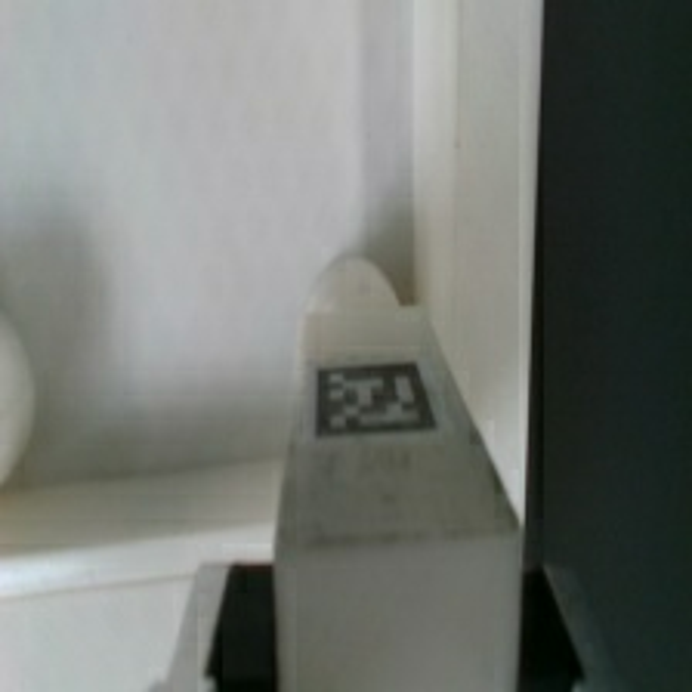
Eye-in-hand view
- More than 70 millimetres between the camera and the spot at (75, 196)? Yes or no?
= Yes.
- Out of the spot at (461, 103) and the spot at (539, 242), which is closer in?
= spot at (461, 103)
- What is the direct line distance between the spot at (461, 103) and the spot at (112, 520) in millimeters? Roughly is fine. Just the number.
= 117
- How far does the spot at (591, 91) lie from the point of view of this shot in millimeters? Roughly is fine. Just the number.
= 150
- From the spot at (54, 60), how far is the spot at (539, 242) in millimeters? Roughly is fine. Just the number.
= 147
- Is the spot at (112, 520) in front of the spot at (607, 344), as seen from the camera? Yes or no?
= Yes.
